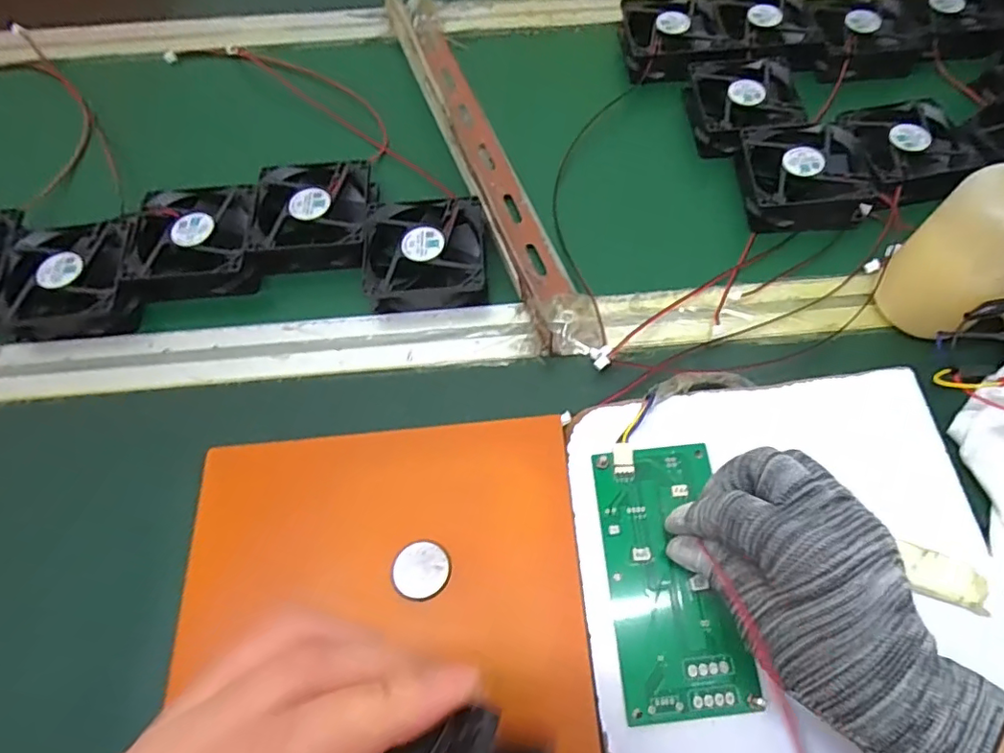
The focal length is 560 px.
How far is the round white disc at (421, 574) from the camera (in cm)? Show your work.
Endpoints: (422, 540), (422, 602)
Actual size ≈ 3.2 cm
Apparent size = 602 - 540 = 62 px
Distance = focal length · actual size / apparent size = 560 · 3.2 / 62 = 28.9 cm
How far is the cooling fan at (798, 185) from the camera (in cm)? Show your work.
Endpoints: (738, 178), (875, 178)
Actual size ≈ 10.1 cm
Apparent size = 875 - 738 = 137 px
Distance = focal length · actual size / apparent size = 560 · 10.1 / 137 = 41.3 cm
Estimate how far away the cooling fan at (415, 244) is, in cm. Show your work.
Endpoints: (363, 255), (486, 255)
Actual size ≈ 8.5 cm
Apparent size = 486 - 363 = 123 px
Distance = focal length · actual size / apparent size = 560 · 8.5 / 123 = 38.7 cm
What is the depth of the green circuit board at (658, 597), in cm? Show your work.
Endpoints: (659, 448), (697, 720)
Actual size ≈ 14.1 cm
Apparent size = √((697 - 659)² + (720 - 448)²) = 275 px
Distance = focal length · actual size / apparent size = 560 · 14.1 / 275 = 28.7 cm
